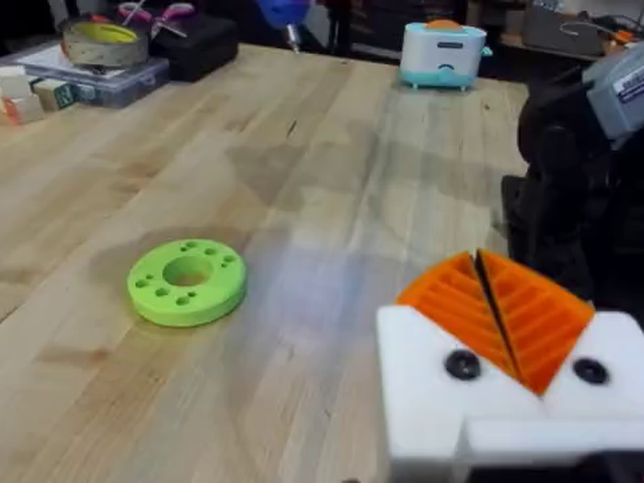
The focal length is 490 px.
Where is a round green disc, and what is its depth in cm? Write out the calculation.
Position in the image: (189, 275)
Edge pixels: (128, 283), (244, 283)
Size in pixels = 244 − 128 = 116 px
True size ≈ 8.6 cm
Distance from the camera = focal length × true size ÷ size in pixels = 490 × 8.6 ÷ 116 = 36.3 cm
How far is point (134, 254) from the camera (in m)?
0.423
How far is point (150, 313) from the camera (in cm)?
35.4
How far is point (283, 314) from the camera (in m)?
0.382
